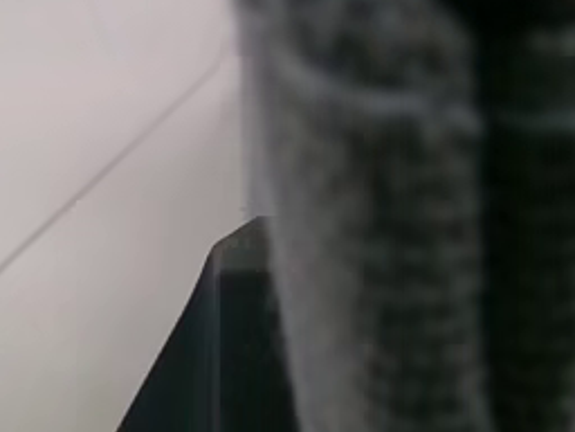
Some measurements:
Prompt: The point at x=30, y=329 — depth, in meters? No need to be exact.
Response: 0.21 m

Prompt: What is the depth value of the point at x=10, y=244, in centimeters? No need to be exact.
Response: 25 cm

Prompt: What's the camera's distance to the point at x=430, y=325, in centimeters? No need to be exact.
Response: 5 cm

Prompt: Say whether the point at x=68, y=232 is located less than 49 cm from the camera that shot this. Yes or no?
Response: yes

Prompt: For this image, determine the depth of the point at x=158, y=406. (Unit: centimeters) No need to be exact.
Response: 7 cm

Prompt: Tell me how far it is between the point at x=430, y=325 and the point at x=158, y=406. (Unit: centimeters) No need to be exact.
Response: 3 cm

